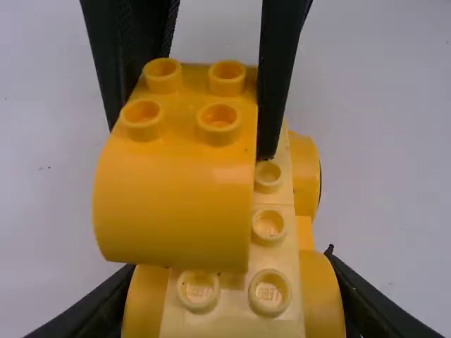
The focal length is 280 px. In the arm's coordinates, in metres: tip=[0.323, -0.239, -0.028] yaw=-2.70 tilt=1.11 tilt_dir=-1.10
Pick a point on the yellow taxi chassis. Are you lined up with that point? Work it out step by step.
Yellow taxi chassis: pixel (232, 320)
Going straight down, the gripper lands at: (232, 271)
Offset right in the picture ≈ 0.002 m
Offset up in the picture ≈ -0.020 m
Picture right, in the arm's axes = (cos(yaw), sin(yaw)) = (cos(-2.70), sin(-2.70)) = (-0.904, -0.427)
Picture up, in the arm's axes = (-sin(yaw), cos(yaw)) = (0.427, -0.904)
Move = offset right × picture right + offset up × picture up = 0.002 × (-0.904, -0.427) + (-0.020) × (0.427, -0.904) = (-0.010, 0.017) m
Target = tip + move = (0.323, -0.239) + (-0.010, 0.017) = (0.313, -0.222) m
Length of the move = √((-0.010)² + 0.017²) = 0.01972 m
Lined up (within 0.02 m)? 0.01972 < 0.02, so yes
